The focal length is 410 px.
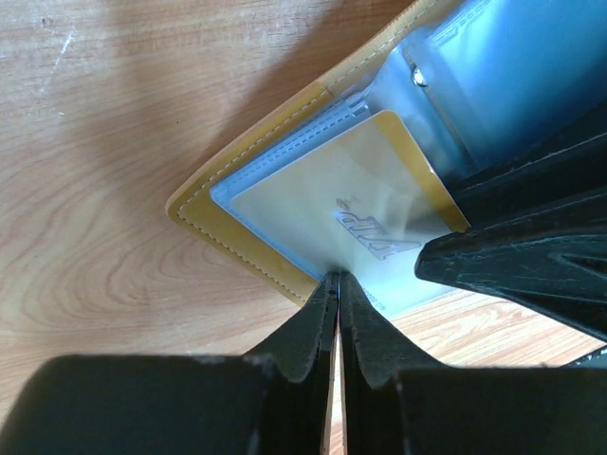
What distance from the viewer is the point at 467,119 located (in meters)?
0.106

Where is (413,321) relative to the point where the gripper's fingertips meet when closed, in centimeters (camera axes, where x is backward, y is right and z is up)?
(-3.8, 3.9, -2.5)

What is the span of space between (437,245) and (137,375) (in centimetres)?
9.1

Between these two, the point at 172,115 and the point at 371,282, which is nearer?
the point at 172,115

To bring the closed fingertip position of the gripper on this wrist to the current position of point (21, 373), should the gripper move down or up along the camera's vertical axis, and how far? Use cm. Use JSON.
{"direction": "down", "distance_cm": 2.6}

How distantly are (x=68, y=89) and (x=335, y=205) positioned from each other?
0.072 m

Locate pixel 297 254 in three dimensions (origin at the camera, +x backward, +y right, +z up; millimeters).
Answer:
(-135, -2, -9)

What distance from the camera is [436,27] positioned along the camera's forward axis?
0.092 meters

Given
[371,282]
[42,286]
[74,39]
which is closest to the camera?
[74,39]

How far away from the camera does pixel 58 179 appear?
11.0 centimetres

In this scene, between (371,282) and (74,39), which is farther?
(371,282)

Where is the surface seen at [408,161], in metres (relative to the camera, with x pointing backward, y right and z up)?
(-0.108, 0.028, 0.018)

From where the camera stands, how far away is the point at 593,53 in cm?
9.7

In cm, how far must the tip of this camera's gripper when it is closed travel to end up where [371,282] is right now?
1.3

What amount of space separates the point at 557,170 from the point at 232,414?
0.340 ft

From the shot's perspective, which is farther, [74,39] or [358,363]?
[74,39]

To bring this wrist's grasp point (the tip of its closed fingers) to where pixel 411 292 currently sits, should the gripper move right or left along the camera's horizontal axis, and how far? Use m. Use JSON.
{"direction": "right", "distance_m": 0.027}

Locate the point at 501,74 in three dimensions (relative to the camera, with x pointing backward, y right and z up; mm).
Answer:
(-98, 50, 38)

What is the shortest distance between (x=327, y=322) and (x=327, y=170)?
41 millimetres

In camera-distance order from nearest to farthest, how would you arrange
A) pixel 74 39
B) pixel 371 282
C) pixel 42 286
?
pixel 74 39
pixel 42 286
pixel 371 282

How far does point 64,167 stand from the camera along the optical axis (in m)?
0.109

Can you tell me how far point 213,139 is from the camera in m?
0.117

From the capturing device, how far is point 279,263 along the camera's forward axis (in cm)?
13.8

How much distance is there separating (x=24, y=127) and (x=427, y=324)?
0.168m

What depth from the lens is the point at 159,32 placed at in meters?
0.101

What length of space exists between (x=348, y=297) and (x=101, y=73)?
0.083 m

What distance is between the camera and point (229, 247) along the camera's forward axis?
5.20 inches
